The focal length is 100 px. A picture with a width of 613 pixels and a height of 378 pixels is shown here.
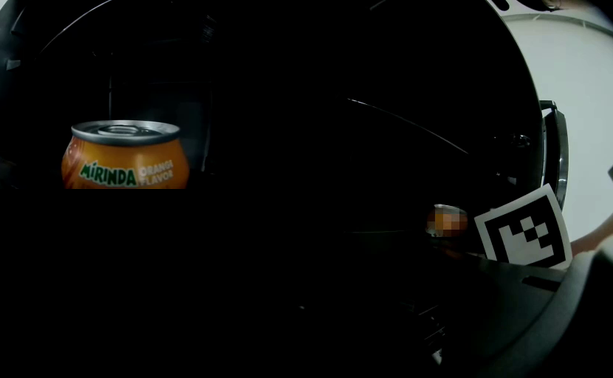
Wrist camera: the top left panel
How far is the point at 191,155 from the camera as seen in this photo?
0.527 feet

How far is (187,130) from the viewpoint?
182 mm

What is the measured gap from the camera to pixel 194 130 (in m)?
0.172

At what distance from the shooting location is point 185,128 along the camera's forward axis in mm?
186

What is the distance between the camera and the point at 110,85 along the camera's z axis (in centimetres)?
32.1

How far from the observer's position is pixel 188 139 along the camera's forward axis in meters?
0.175

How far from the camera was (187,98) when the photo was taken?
196 millimetres

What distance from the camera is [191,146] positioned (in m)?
0.167
